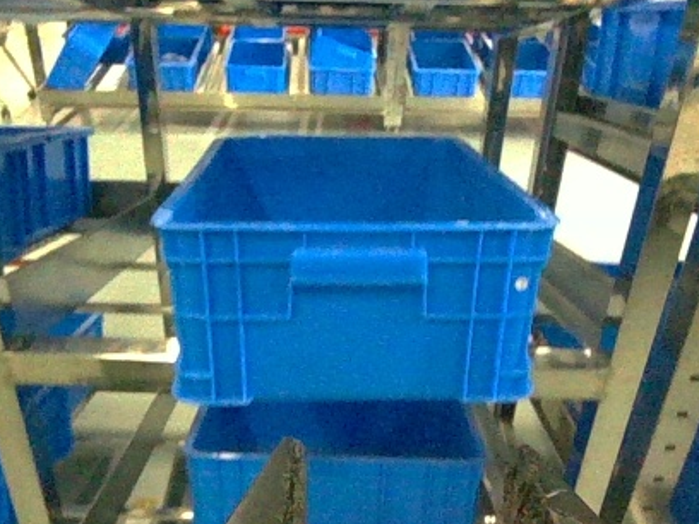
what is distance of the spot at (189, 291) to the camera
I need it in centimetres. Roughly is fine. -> ~55 centimetres
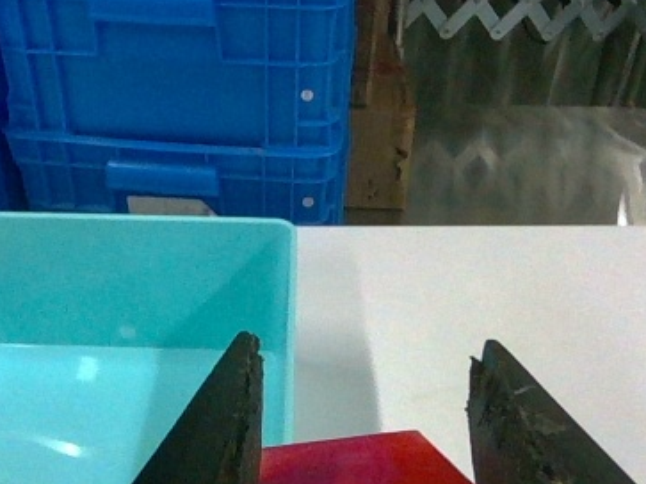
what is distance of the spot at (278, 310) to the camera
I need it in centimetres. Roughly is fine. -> ~45 centimetres
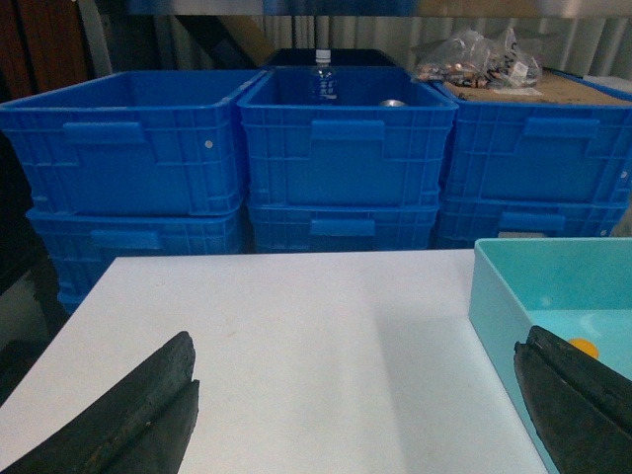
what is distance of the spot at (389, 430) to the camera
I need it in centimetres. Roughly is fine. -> ~35 centimetres
